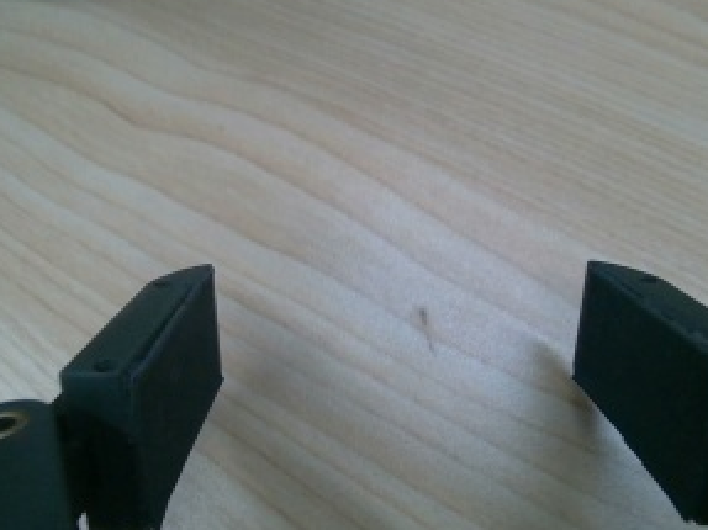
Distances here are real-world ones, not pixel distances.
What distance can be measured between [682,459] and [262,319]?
7.9cm

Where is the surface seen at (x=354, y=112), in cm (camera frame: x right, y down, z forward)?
(0.0, -4.2, 14.6)

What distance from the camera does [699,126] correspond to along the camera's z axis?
13.9 cm

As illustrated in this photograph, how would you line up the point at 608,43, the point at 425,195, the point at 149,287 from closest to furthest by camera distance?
the point at 149,287
the point at 425,195
the point at 608,43

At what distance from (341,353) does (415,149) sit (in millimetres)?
59

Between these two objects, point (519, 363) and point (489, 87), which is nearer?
point (519, 363)

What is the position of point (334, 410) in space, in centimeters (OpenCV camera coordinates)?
(-0.4, 2.8, 10.5)

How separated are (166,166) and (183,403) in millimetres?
80

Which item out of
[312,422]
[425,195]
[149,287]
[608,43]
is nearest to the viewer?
[149,287]

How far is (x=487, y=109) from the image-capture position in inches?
5.71

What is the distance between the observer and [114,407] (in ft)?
0.20

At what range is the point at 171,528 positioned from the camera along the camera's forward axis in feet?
0.31

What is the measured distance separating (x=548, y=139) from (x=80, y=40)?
0.14 metres

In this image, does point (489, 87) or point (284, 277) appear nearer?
point (284, 277)

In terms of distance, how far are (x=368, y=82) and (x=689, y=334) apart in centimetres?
11.1

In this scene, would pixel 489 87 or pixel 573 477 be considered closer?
pixel 573 477

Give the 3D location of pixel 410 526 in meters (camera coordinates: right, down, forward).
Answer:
(0.010, 0.046, 0.094)

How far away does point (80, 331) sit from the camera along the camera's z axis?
11.5 centimetres

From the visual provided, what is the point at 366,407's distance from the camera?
105mm

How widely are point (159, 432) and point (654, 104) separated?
0.479 feet

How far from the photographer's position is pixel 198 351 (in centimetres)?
8.3

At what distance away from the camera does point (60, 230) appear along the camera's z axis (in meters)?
0.13

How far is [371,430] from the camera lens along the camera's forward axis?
0.10 meters
